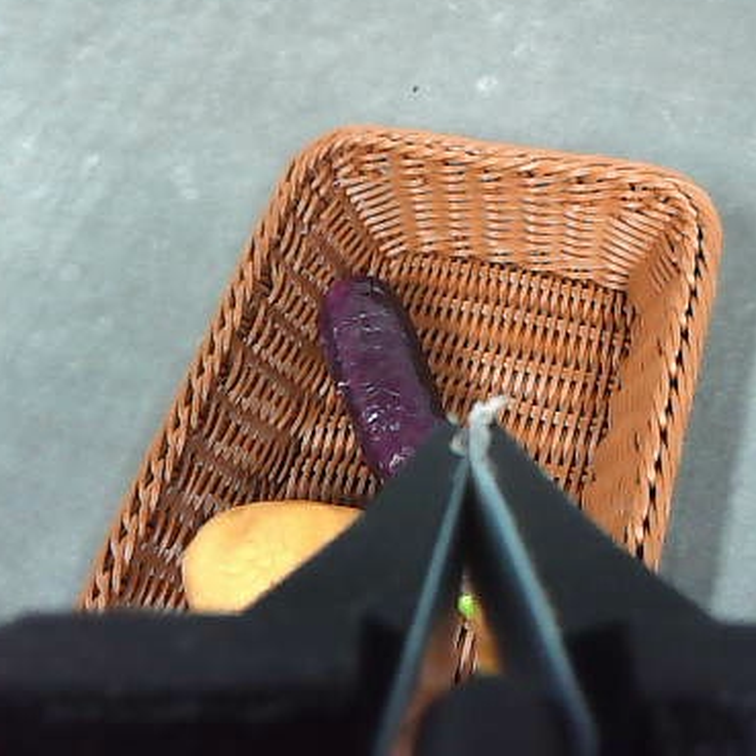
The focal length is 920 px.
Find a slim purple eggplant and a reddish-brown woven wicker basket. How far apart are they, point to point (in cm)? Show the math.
Slim purple eggplant: at (378, 371), depth: about 37.2 cm
Reddish-brown woven wicker basket: at (662, 310), depth: about 37.0 cm
Offset across the image: about 11.7 cm
Depth offset = 37.2 - 37.0 = 0.2 cm
Distance = sqrt(offset across the image^2 + depth offset^2) = sqrt(11.7^2 + 0.2^2) = 11.7 cm
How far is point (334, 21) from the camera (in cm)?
54.6
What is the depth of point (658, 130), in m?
0.48
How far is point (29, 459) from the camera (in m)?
0.43
